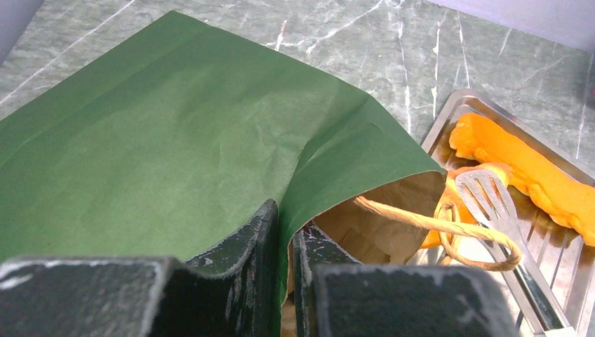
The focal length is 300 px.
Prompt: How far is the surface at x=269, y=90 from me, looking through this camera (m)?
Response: Approx. 0.269 m.

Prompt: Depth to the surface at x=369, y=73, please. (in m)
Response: Approx. 0.403 m.

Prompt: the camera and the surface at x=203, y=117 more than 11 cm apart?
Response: Yes.

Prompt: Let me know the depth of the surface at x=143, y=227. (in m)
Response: Approx. 0.240 m.

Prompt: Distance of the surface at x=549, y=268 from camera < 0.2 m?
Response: No.

